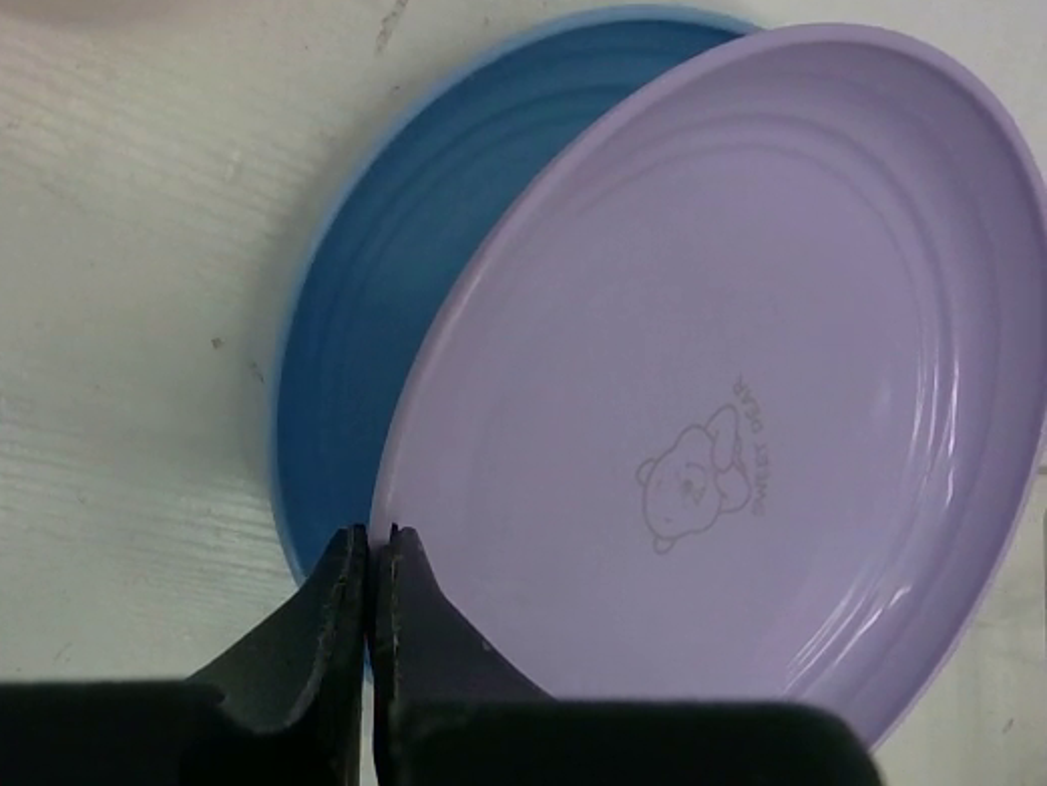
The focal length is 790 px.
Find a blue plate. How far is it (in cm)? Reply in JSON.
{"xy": [429, 195], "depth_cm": 19.6}
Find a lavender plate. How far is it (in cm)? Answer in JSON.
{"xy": [718, 423], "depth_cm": 18.0}
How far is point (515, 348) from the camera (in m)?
0.152
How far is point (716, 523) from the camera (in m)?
0.190
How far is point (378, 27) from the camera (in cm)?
18.8
